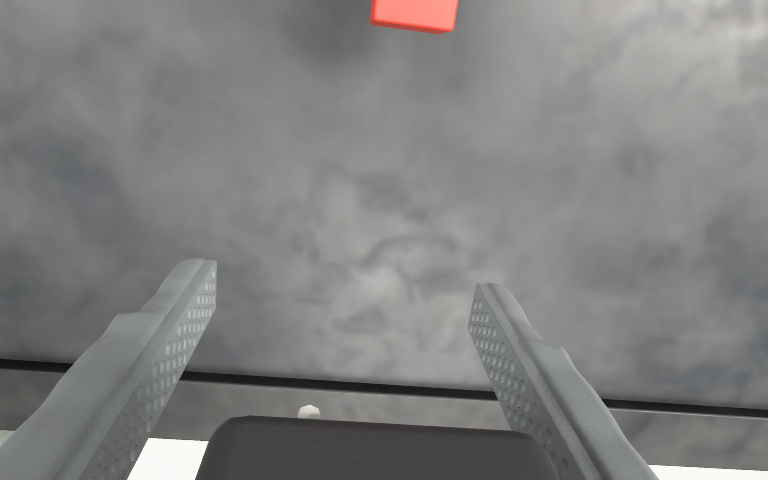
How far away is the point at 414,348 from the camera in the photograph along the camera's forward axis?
0.366 meters

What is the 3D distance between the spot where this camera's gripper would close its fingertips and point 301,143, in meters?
0.168

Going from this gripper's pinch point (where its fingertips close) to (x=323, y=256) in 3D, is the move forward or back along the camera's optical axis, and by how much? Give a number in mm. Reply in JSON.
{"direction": "forward", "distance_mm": 171}

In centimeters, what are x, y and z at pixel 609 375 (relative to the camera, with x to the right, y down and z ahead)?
(16.5, 9.9, 38.4)

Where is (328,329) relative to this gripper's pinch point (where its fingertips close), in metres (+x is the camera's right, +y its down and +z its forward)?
(-0.026, 0.043, 0.189)

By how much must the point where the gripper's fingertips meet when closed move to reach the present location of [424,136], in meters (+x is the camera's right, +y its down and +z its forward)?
(0.036, -0.080, 0.149)

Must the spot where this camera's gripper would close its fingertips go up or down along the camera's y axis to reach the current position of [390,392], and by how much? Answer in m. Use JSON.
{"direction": "down", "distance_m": 0.089}

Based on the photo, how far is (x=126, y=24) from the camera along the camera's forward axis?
0.286 meters

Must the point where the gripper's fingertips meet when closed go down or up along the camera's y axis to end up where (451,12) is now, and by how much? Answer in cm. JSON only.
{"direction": "up", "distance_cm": 11.6}

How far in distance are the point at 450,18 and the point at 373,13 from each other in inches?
1.31

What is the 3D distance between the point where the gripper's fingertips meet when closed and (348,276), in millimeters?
178

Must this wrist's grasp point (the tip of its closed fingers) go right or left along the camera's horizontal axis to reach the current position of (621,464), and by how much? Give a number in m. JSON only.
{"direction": "right", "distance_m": 0.054}

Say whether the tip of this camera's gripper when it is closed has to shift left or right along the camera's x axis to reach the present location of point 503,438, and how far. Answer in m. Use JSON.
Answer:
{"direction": "right", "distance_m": 0.023}

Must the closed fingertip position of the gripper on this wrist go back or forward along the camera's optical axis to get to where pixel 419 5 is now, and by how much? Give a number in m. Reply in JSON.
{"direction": "forward", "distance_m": 0.057}

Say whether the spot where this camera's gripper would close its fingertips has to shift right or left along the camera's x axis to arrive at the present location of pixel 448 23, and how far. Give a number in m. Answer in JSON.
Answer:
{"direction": "right", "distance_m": 0.040}

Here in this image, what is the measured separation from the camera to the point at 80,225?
322 mm

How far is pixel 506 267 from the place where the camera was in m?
0.349

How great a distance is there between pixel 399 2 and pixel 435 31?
2.5 centimetres

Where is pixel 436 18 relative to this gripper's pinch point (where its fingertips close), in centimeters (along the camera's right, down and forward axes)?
(3.4, -11.3, 5.9)
